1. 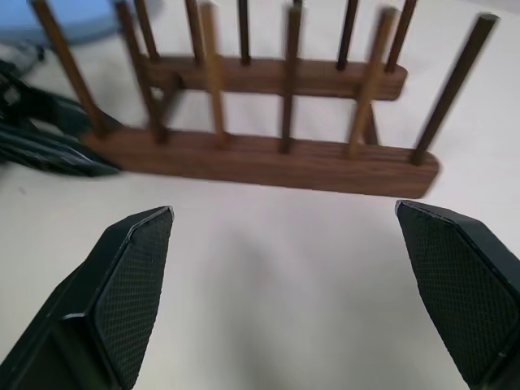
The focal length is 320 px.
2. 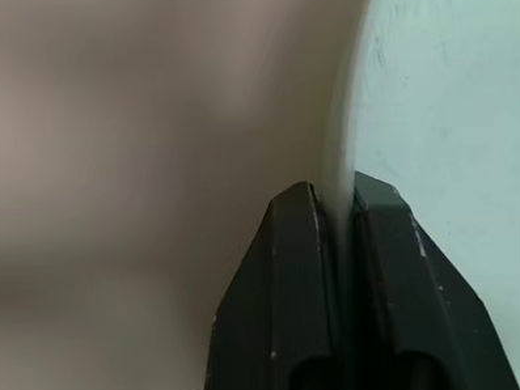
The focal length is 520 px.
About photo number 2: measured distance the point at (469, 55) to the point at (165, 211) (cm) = 8.9
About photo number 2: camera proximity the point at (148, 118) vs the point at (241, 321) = point at (241, 321)
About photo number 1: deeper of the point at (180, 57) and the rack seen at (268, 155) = point at (180, 57)
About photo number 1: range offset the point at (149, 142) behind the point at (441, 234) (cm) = 12.3
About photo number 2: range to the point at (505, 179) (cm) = 12.9
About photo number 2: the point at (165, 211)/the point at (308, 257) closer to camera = point at (308, 257)
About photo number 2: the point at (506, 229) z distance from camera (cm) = 12.6
